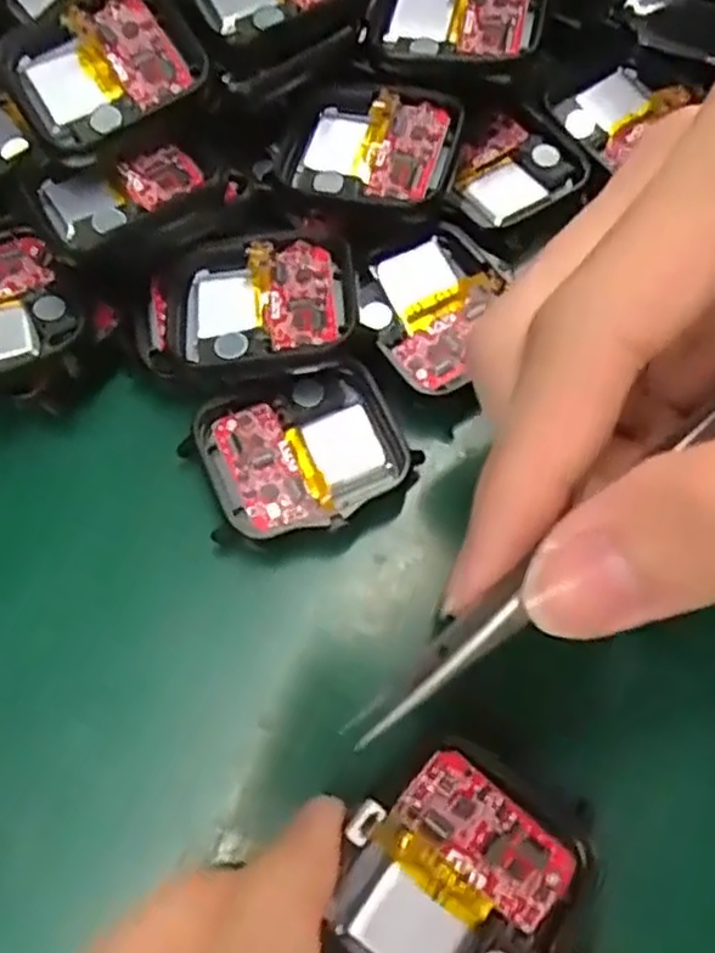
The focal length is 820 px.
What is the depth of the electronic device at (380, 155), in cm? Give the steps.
Endpoints: (280, 145), (457, 145)
Real size: about 4.4 cm
Apparent size = 457 - 280 = 177 px
Depth = focal length * real size / apparent size = 820 * 4.4 / 177 = 20.4 cm
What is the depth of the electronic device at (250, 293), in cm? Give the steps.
Endpoints: (166, 302), (356, 302)
Real size: about 4.4 cm
Apparent size = 356 - 166 = 190 px
Depth = focal length * real size / apparent size = 820 * 4.4 / 190 = 19.0 cm
